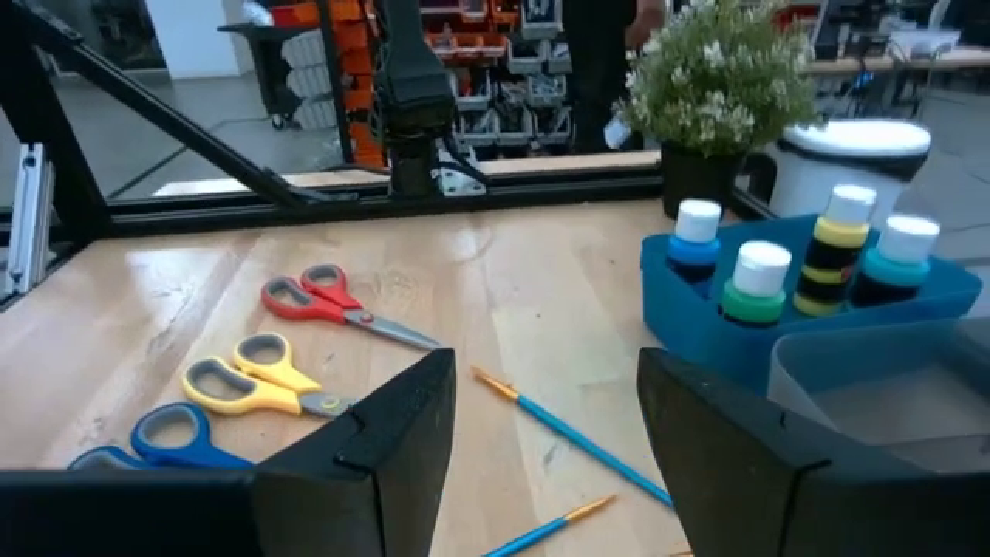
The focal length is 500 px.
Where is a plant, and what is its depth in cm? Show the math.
Pixel: (716, 79)
Endpoints: (627, 78), (808, 78)
Span in pixels = 808 - 627 = 181 px
Actual span ~ 15.7 cm
Depth = focal length * actual span / span in pixels = 500 * 15.7 / 181 = 43.4 cm
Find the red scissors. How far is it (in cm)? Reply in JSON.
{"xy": [307, 299], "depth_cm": 42.5}
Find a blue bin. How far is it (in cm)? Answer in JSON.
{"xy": [727, 347], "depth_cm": 29.2}
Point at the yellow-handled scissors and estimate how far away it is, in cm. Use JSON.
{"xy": [273, 386], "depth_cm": 33.1}
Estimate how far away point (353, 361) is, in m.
0.366
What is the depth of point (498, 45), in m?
2.012
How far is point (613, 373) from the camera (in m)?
0.347
